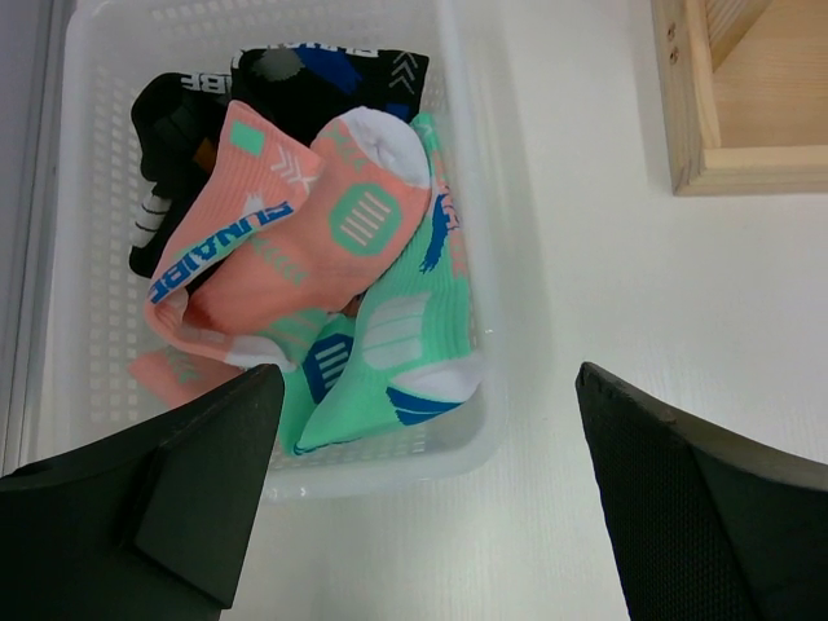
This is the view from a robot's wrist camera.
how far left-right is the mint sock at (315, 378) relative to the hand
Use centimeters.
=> Left 7.1 centimeters.
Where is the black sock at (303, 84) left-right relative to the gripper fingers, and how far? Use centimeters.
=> Left 8.1 centimeters.
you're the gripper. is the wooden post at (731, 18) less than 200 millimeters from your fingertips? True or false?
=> False.
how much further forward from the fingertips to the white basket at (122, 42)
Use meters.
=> About 0.296 meters.
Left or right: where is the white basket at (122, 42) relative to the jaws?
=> Left.
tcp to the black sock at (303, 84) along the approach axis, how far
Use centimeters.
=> About 24.7 centimeters.
